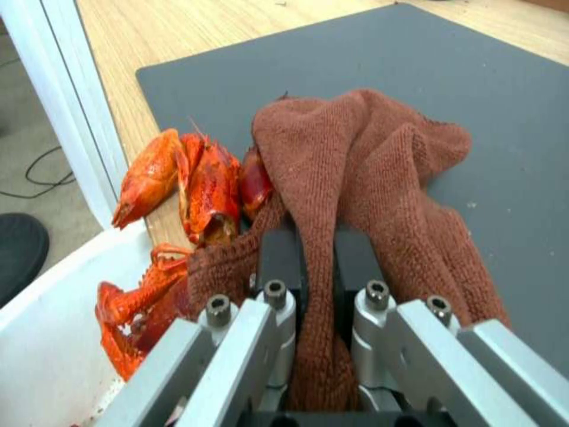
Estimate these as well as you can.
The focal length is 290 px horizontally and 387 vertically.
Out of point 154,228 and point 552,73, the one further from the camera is point 552,73.
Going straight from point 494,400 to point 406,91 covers 250mm.
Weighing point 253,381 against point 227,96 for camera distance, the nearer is point 253,381.
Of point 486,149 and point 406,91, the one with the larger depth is point 406,91.
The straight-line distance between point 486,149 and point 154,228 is 239mm.
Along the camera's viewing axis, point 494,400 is 57mm out.
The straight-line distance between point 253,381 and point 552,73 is 383mm.
